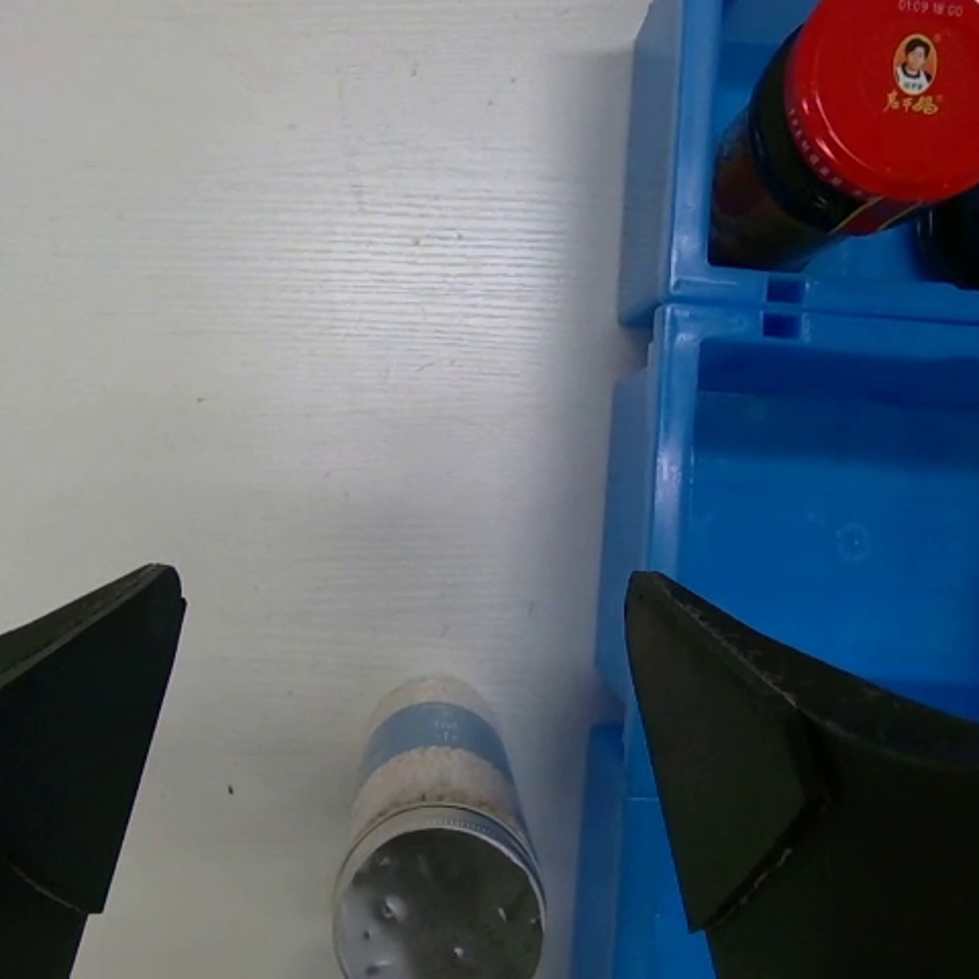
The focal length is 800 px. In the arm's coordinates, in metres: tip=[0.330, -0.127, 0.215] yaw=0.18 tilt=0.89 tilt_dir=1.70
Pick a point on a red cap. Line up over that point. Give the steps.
Red cap: pixel (912, 92)
Spot straight below the gripper: (395, 536)
Offset right in the image: about 0.137 m
Offset up in the image: about 0.123 m
Image right, in the arm's axes = (cos(yaw), sin(yaw)) = (cos(0.18), sin(0.18)) = (0.984, 0.179)
Image up, in the arm's axes = (-sin(yaw), cos(yaw)) = (-0.179, 0.984)
Move = offset right * image right + offset up * image up = 0.137 * (0.984, 0.179) + 0.123 * (-0.179, 0.984) = (0.113, 0.146) m
Goal = tip + move = (0.330, -0.127) + (0.113, 0.146) = (0.443, 0.019) m
Distance to move = sqrt(0.113^2 + 0.146^2) = 0.185 m
Lined up to begin with (within 0.02 m)? 0.185 >= 0.02, so no
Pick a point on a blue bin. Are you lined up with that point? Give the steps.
Blue bin: pixel (702, 49)
Spot straight below the gripper: (395, 536)
Offset right in the image: about 0.092 m
Offset up in the image: about 0.150 m
Image right, in the arm's axes = (cos(yaw), sin(yaw)) = (cos(0.18), sin(0.18)) = (0.984, 0.179)
Image up, in the arm's axes = (-sin(yaw), cos(yaw)) = (-0.179, 0.984)
Move = offset right * image right + offset up * image up = 0.092 * (0.984, 0.179) + 0.150 * (-0.179, 0.984) = (0.064, 0.164) m
Goal = tip + move = (0.330, -0.127) + (0.064, 0.164) = (0.394, 0.037) m
Distance to move = sqrt(0.064^2 + 0.164^2) = 0.176 m
Lined up (within 0.02 m)? 0.176 >= 0.02, so no
